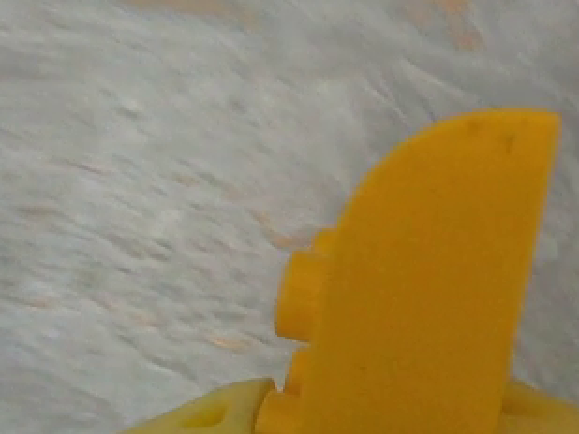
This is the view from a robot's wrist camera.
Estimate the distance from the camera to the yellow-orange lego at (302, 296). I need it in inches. approx. 3.0 in
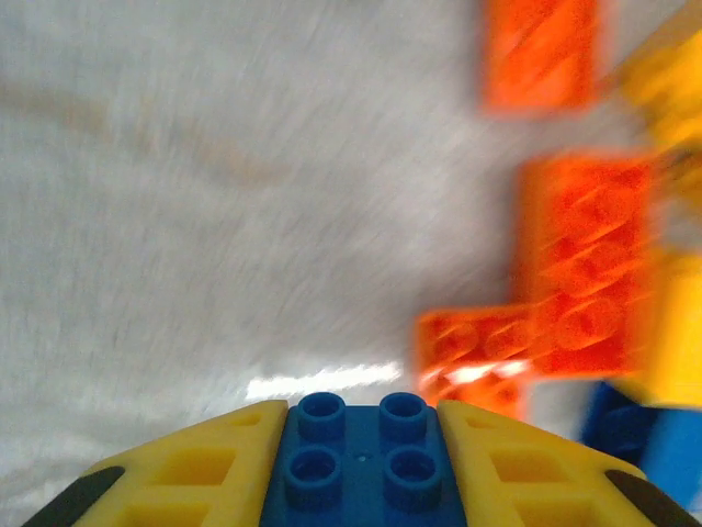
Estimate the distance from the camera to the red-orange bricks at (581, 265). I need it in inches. approx. 4.8 in
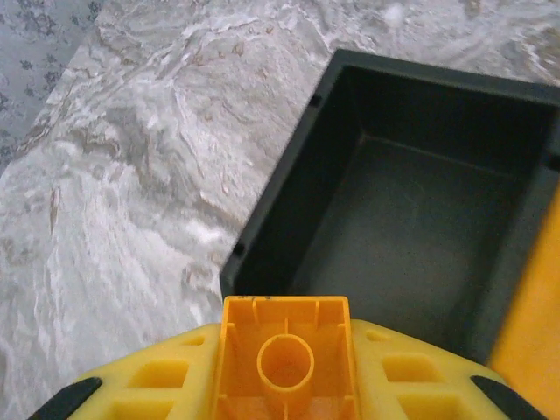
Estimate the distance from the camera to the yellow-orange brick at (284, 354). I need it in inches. approx. 3.1 in
